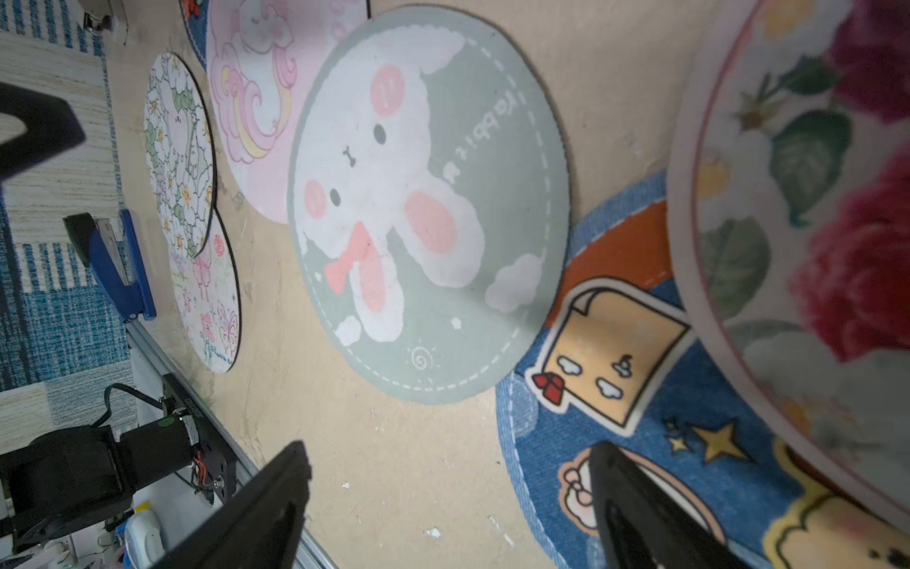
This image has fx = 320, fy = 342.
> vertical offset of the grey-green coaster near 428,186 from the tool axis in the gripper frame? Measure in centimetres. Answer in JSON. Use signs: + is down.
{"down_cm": -5.8}
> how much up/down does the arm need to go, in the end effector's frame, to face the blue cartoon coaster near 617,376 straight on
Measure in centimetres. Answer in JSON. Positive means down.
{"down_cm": -0.8}
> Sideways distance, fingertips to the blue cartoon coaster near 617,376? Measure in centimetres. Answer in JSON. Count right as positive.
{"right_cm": 6.0}
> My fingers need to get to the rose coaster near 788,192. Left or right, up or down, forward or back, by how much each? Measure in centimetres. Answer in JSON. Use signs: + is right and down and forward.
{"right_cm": 8.9, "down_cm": -7.0, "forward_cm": 2.4}
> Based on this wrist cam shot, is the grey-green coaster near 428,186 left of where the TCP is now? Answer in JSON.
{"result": true}
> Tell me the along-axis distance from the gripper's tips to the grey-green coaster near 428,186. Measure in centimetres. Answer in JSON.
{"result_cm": 9.2}
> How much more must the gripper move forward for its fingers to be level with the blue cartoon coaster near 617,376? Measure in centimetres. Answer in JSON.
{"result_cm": 2.7}
